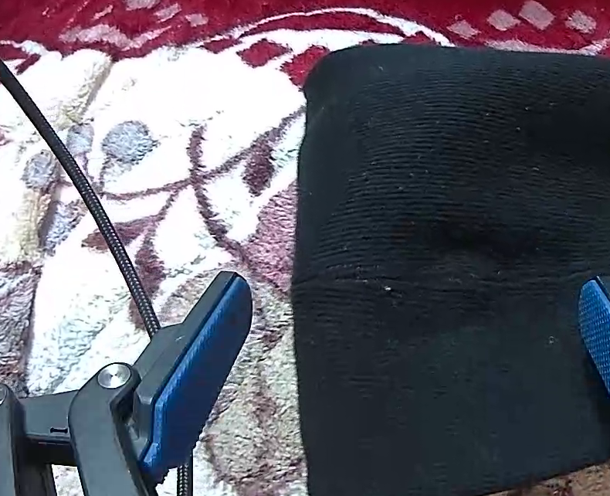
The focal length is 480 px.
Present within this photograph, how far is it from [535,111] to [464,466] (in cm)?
10.9

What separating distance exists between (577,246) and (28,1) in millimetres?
423

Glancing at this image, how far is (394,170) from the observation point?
0.135m

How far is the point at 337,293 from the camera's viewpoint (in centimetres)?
13.0

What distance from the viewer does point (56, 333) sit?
0.180m

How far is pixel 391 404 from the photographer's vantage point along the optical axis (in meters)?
0.117

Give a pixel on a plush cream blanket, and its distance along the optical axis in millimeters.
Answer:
(36,198), 203 millimeters

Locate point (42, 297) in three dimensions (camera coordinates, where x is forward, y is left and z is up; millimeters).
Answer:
(186, 116, -26)

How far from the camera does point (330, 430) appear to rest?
12.0 centimetres

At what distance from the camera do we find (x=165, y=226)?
195 millimetres

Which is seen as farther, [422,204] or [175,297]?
[175,297]

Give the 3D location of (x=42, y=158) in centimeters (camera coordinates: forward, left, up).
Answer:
(21.2, 13.5, 3.7)

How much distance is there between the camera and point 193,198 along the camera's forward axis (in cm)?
20.0

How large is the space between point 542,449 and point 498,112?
10.1 cm

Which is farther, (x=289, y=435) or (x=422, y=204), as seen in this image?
(x=289, y=435)

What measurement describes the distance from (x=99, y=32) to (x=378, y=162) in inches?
8.55

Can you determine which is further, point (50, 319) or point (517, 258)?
point (50, 319)

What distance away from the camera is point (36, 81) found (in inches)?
9.82

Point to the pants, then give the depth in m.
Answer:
[499, 237], 0.130 m
